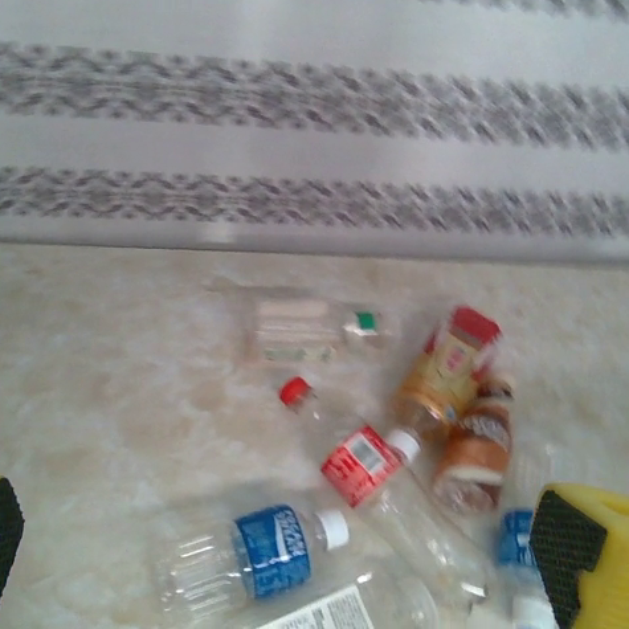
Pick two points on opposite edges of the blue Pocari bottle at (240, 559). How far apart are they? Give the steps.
Actual span ≈ 16.4 cm
Edges: (159, 593), (343, 517)
Span in the image = √((343 - 159)² + (593 - 517)²) = 199 px
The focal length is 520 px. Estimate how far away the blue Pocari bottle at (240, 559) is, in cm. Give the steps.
Depth = focal length · actual span / span in the image = 520 · 16.4 / 199 = 42.9 cm
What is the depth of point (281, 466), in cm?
49.9
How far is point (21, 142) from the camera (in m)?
0.522
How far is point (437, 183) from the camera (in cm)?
60.4
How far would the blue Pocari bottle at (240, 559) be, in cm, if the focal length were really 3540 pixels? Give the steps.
Depth = focal length · actual span / span in the image = 3540 · 16.4 / 199 = 291.7 cm
